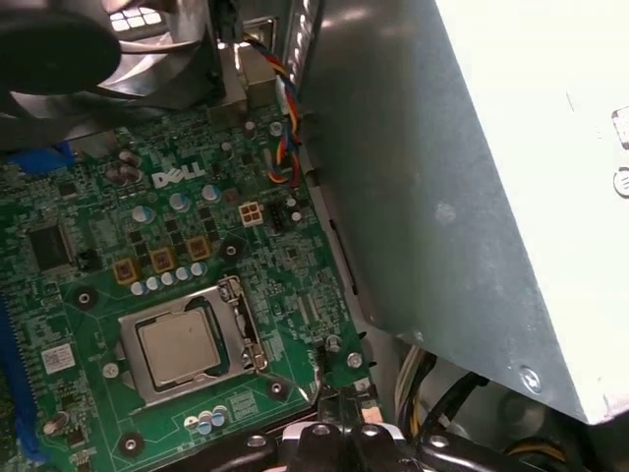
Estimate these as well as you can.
The cpu at (179,344) sits 19.2 centimeters from the camera.
In this image, the depth of the point at (378,47) is roughly 10.6 centimeters.
From the camera, the point at (56,160) is more distant than the point at (183,99) by 3.8 centimeters.
Along the camera's viewing axis, the grey power supply box at (442,197) is 9.9 centimeters out.
The depth at the point at (72,230) is 19.5 centimeters.
In this image, the depth of the green motherboard at (99,197) is roughly 19.8 centimeters.
